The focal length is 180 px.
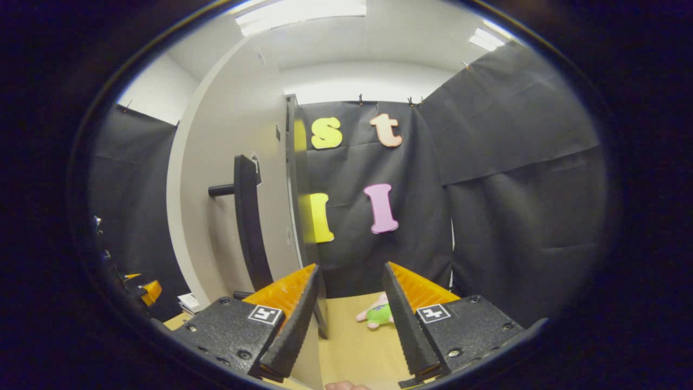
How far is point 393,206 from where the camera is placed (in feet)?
2.788

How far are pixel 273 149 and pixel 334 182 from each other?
581 mm

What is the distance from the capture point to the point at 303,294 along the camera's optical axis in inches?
3.81

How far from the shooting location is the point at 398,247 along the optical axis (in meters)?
0.834

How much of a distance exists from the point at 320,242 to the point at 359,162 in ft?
1.684

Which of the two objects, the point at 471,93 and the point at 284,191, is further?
the point at 471,93

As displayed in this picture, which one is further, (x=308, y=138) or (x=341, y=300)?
(x=308, y=138)

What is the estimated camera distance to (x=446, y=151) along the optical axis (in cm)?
76.3

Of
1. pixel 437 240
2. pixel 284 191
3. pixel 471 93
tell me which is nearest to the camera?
pixel 284 191

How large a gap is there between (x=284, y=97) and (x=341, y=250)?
2.574 ft

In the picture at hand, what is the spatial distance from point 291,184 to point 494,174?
2.525 ft

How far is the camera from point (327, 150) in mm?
896

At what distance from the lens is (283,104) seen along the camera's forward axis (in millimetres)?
384

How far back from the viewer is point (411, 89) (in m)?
0.888

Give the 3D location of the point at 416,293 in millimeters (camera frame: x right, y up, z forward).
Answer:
(44, -69, 89)

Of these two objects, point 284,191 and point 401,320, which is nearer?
point 401,320

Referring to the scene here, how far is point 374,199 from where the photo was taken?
856 millimetres

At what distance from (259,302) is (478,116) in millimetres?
907

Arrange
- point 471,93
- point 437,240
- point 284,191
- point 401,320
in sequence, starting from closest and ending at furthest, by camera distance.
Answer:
1. point 401,320
2. point 284,191
3. point 471,93
4. point 437,240

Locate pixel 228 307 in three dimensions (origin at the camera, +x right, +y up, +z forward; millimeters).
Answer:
(-63, -65, 57)

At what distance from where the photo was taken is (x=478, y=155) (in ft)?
1.925

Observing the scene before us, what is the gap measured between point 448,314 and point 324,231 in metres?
0.814

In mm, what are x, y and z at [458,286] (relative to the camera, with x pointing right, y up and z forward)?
(662, -600, 756)
